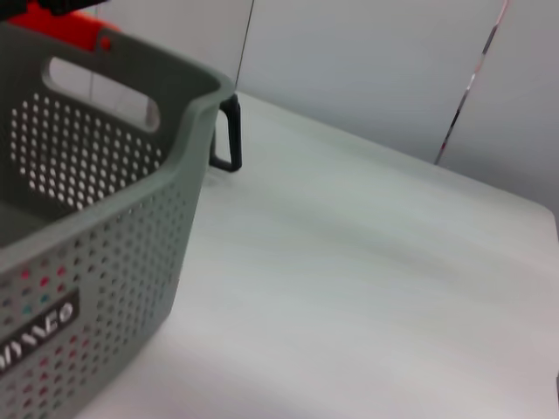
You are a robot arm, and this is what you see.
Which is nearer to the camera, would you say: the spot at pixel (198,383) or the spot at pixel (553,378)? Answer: spot at pixel (198,383)
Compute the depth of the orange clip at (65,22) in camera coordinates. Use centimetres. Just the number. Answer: 40.5
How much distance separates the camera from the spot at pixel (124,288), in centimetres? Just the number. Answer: 31.6
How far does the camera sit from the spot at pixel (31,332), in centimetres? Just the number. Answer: 24.7
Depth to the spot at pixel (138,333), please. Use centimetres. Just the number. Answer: 36.8
